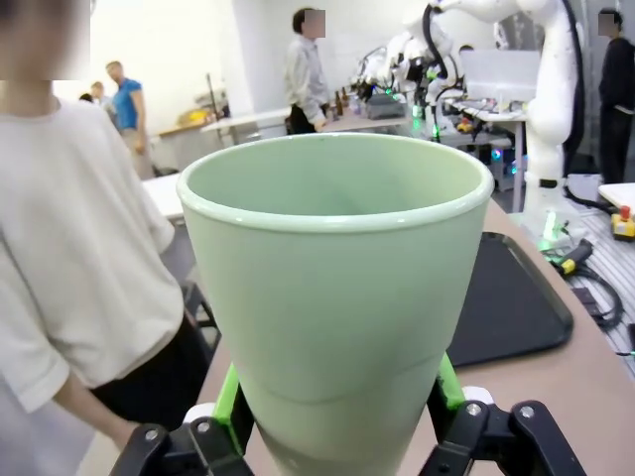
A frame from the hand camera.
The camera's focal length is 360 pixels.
Estimate the distance between the camera and pixel (264, 295). Round it.
3 inches
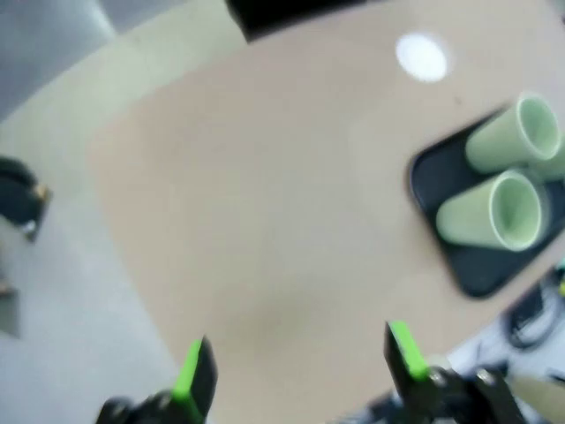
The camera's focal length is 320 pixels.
Estimate the distance between the camera and the tray at (477, 266).
a. 17 inches
b. 80 inches
c. 29 inches
d. 48 inches
a
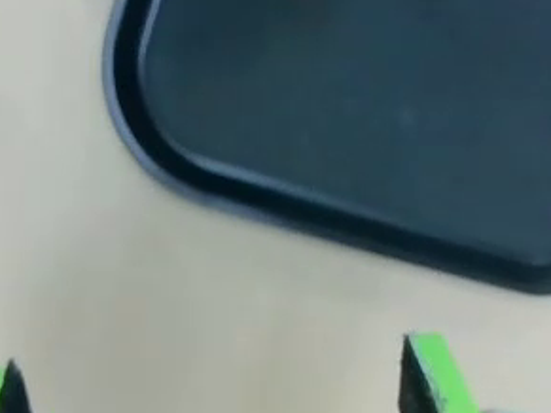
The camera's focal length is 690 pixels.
Estimate the distance between the camera and pixel (243, 338).
a. 12 inches
b. 6 inches
a
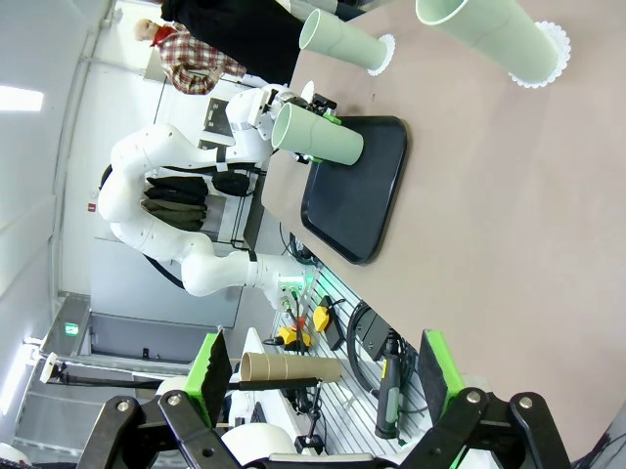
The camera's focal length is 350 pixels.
Estimate the distance between the camera and the coaster at (384, 46).
a. 52 inches
b. 11 inches
c. 24 inches
d. 5 inches
c
